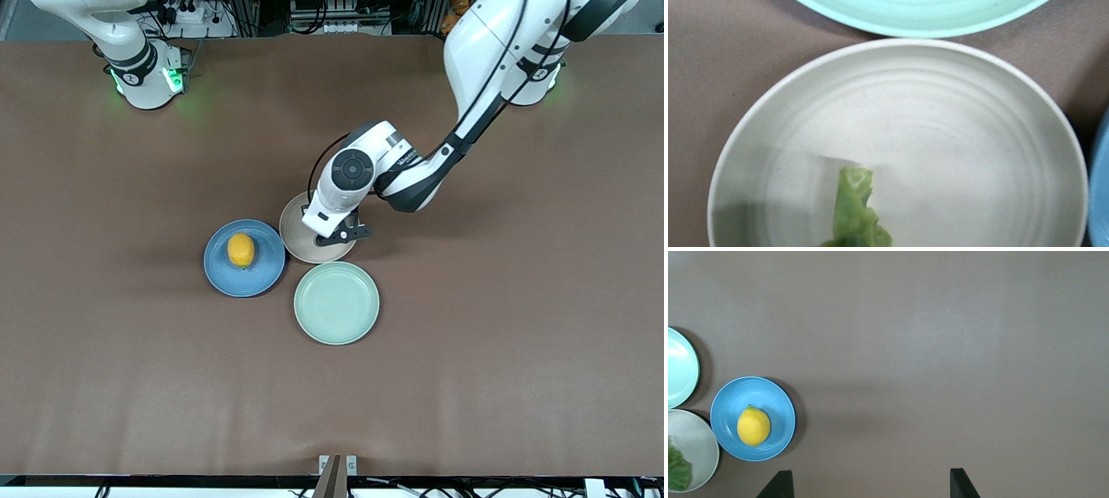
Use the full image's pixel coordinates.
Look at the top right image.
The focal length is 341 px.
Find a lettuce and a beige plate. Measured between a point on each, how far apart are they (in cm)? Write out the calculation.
Lettuce: pixel (856, 235), depth ≈ 16.1 cm
Beige plate: pixel (978, 161), depth ≈ 18.5 cm
Difference in the image plane ≈ 7.3 cm
Depth difference = 18.5 - 16.1 = 2.4 cm
Total distance = sqrt(difference in the image plane^2 + depth difference^2) = sqrt(7.3^2 + 2.4^2) = 7.7 cm
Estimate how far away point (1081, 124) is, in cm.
19.1
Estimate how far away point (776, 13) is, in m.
0.153
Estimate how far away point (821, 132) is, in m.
0.166
